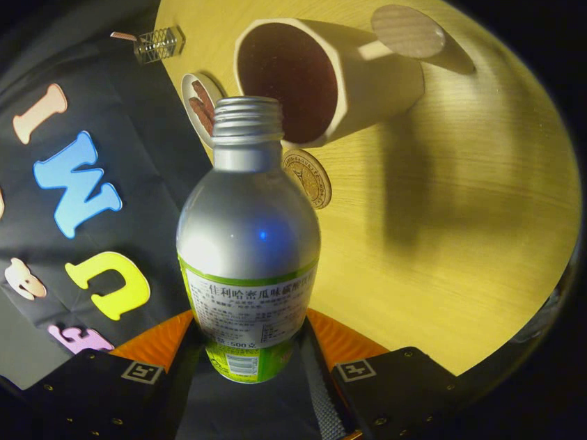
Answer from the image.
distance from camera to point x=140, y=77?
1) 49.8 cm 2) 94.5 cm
1
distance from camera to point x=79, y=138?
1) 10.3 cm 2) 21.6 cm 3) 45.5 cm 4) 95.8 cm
3
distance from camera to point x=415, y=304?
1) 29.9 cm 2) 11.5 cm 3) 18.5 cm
1
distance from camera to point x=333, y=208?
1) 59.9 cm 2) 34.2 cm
2
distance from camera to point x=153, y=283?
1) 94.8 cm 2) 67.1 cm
2
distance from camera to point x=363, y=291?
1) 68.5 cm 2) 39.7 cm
2
